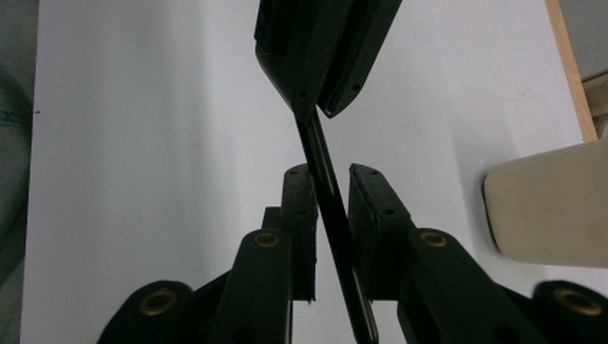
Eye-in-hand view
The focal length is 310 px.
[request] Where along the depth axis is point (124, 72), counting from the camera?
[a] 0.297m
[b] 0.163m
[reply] [b] 0.163m
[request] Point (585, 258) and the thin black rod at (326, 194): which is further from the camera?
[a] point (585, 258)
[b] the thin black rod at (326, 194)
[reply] [a] point (585, 258)
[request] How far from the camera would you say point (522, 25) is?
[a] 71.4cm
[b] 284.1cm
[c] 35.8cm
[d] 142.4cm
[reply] [c] 35.8cm
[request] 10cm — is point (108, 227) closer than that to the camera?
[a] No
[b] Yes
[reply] [a] No
